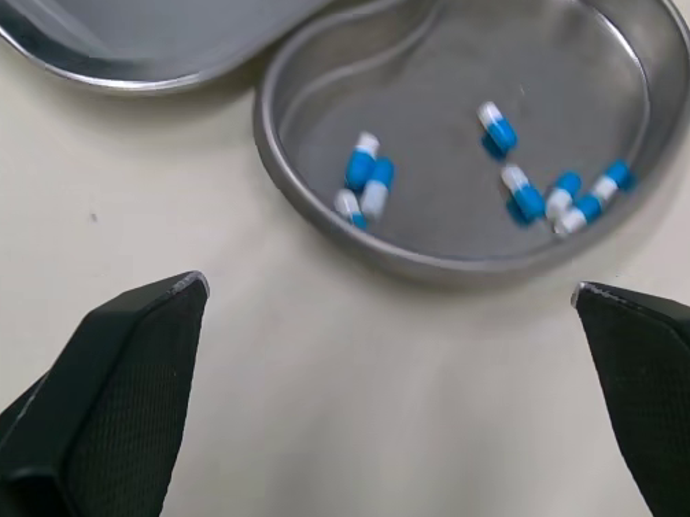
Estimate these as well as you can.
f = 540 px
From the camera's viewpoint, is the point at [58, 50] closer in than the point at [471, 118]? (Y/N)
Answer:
Y
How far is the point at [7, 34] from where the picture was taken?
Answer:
The z-distance from the camera to the point at [7, 34] is 162 mm.
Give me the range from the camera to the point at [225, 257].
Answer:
From the viewpoint of this photo, the point at [225, 257] is 163 mm away.
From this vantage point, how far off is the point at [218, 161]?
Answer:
In this image, the depth of the point at [218, 161] is roughly 177 mm.
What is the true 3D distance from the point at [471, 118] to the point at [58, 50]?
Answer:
The Euclidean distance from the point at [471, 118] to the point at [58, 50] measures 141 mm.
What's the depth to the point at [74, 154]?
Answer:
Along the camera's viewing axis, the point at [74, 154] is 172 mm out.
